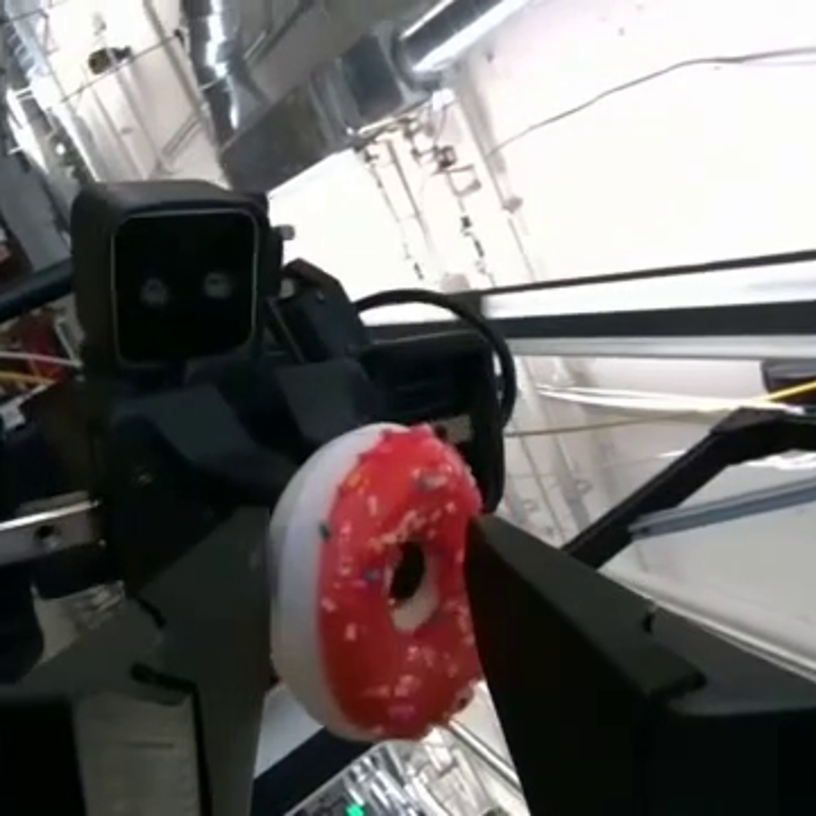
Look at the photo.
Query: Move the end effector until it points at the donut at (386, 579) — how far in each direction, sideways and vertical?
Result: Correction is 0.1 centimetres right and 0.3 centimetres down.
